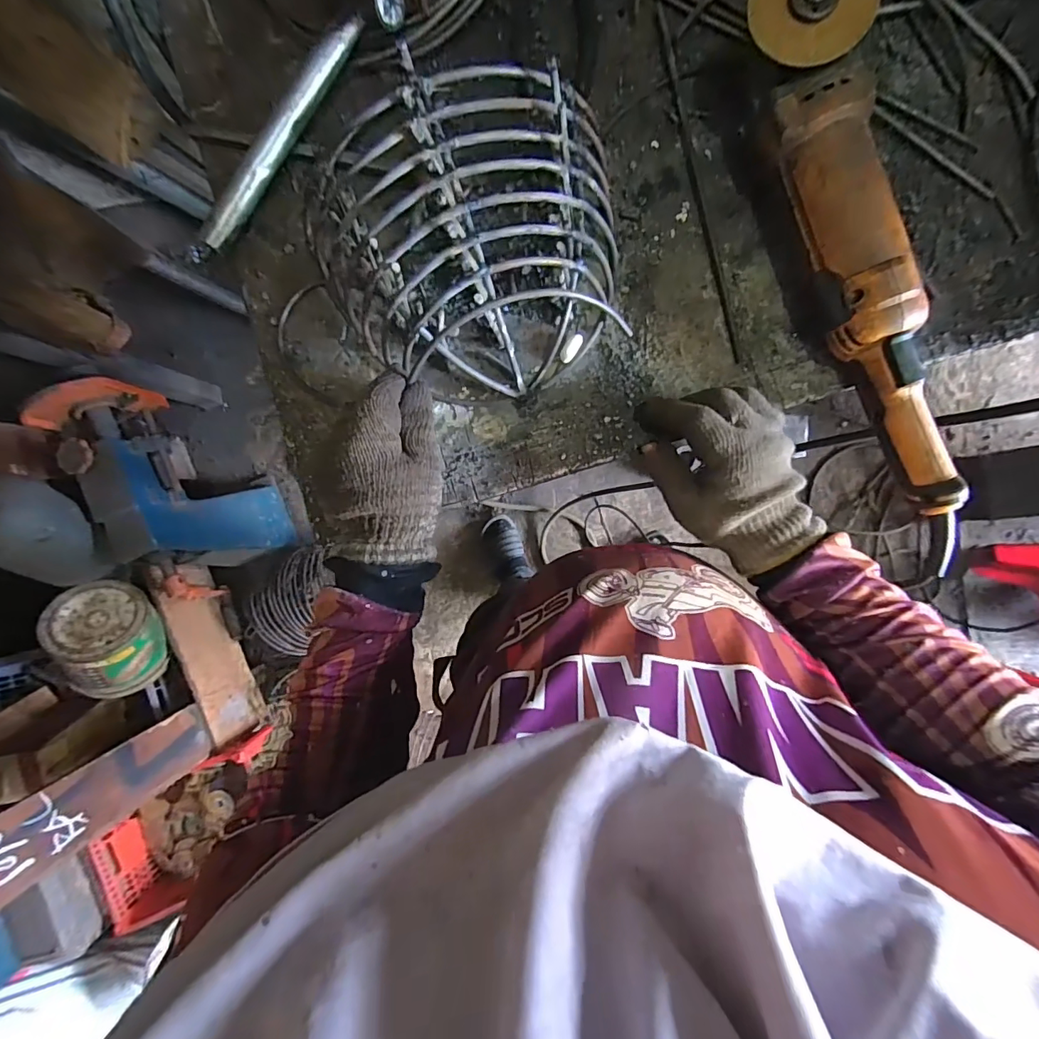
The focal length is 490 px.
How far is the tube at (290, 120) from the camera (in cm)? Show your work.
Opposite edges: (353, 15), (205, 253)
Actual size ≈ 22.8 cm
Apparent size = sqrt((353 - 205)^2 + (253 - 15)^2) = 280 px
Depth = focal length * actual size / apparent size = 490 * 22.8 / 280 = 39.9 cm
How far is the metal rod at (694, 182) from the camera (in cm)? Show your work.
Opposite edges: (655, 0), (736, 363)
Actual size ≈ 30.5 cm
Apparent size = sqrt((736 - 655)^2 + (363 - 0)^2) = 372 px
Depth = focal length * actual size / apparent size = 490 * 30.5 / 372 = 40.2 cm
